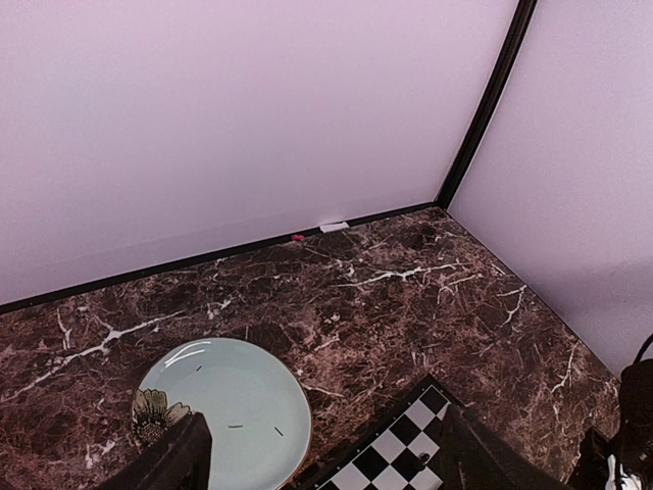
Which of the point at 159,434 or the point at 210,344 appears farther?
the point at 210,344

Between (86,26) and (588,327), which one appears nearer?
(86,26)

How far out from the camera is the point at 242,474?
0.984 ft

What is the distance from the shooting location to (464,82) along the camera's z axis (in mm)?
647

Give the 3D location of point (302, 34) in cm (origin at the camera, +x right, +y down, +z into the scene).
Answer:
(-2.0, -28.1, 40.6)

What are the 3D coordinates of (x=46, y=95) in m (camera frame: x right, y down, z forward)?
(-0.294, -0.163, 0.275)

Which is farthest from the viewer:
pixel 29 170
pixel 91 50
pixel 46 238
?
pixel 46 238

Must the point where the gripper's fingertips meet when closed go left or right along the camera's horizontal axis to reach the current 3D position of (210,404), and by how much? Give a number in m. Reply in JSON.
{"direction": "left", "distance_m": 0.122}

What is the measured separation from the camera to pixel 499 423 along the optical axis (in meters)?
0.409

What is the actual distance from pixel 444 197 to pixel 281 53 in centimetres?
62.4

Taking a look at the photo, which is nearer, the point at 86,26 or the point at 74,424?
the point at 86,26

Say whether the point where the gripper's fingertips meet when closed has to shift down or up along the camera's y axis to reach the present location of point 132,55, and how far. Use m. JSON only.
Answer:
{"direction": "up", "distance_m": 0.264}

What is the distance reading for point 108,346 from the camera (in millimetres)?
376

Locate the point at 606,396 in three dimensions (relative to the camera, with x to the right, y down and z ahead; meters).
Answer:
(0.554, 0.287, 0.467)

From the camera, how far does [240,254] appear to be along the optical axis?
558mm

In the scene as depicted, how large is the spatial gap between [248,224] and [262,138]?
157mm

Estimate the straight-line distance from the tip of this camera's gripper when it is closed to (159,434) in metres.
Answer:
0.309

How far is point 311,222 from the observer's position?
67.2cm

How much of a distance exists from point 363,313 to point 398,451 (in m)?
0.221

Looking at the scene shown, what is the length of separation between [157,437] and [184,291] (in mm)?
220

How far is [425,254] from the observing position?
0.674 meters

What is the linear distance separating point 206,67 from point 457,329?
1.749 feet

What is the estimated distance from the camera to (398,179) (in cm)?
74.0

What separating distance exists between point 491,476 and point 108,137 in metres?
0.450

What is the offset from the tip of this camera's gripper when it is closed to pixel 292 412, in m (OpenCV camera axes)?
(-0.031, 0.133, 0.270)

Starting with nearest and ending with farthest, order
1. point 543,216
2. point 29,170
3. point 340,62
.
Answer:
point 29,170
point 340,62
point 543,216

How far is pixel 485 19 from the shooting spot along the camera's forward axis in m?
0.551
